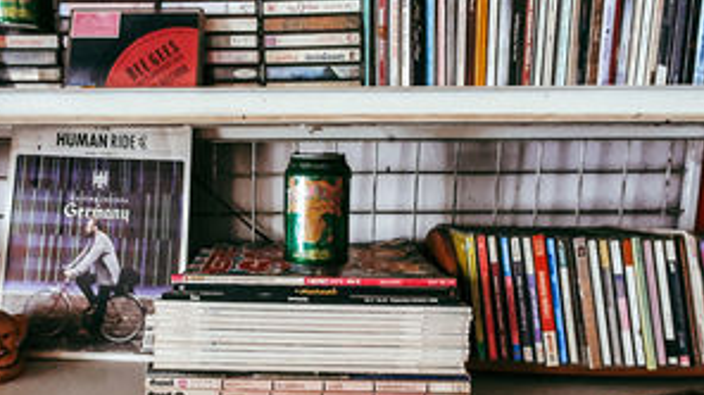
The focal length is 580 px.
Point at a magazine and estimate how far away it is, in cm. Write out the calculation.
Position in the image: (93, 234)
Edge pixels: (60, 355), (122, 127)
Size in the image = √((122 - 60)² + (355 - 127)²) = 236 px
Actual size ≈ 28.2 cm
Depth = focal length · actual size / size in the image = 580 · 28.2 / 236 = 69.3 cm
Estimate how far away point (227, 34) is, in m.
0.630
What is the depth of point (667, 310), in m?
0.619
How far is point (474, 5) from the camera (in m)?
0.603
